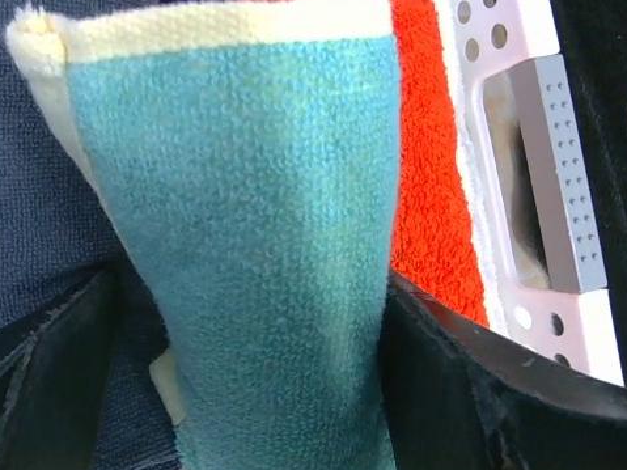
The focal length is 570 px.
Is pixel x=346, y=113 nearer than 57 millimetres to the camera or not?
nope
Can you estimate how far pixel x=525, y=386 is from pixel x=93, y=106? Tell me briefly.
72 millimetres
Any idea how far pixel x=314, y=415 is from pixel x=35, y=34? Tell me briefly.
I'd say 83 millimetres.
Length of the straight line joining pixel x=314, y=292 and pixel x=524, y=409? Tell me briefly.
About 37 millimetres.
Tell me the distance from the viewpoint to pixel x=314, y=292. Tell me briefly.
Depth: 98 millimetres.
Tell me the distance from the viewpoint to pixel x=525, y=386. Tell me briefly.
Roughly 80 millimetres.
